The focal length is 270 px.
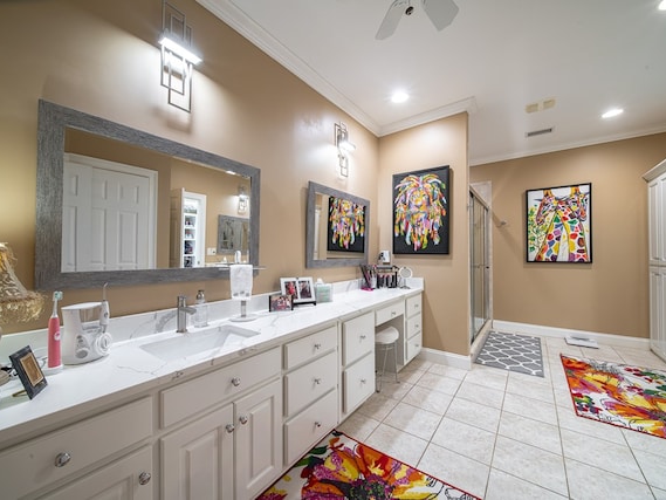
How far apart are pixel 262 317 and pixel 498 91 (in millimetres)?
3055

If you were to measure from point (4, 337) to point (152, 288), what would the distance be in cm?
51

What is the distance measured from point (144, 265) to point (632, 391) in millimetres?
3927

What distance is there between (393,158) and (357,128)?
60cm

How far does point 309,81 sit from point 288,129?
582mm

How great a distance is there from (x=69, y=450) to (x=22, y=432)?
0.14m

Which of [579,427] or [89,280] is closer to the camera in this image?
[89,280]

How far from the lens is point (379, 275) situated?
3075 mm

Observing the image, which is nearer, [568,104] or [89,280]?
[89,280]

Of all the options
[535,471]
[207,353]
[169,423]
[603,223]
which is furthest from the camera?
[603,223]

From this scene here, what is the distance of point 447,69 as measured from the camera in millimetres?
2337

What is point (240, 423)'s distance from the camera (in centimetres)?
118

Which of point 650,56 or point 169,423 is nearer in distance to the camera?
point 169,423

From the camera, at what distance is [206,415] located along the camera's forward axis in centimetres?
106

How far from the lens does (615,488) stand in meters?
1.41

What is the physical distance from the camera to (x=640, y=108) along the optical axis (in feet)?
9.35

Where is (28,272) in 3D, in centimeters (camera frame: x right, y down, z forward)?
(-122, 9, 109)

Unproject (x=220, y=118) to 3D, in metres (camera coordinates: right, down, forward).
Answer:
(-0.72, -0.85, 1.73)

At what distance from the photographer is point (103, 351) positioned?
1.09m

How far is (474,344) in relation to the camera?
3184 millimetres

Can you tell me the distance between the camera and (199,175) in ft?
5.33

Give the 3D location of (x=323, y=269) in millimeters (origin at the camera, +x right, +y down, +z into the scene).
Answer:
(-86, 192, 2579)

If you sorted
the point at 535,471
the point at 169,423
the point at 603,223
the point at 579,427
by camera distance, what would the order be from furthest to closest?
1. the point at 603,223
2. the point at 579,427
3. the point at 535,471
4. the point at 169,423
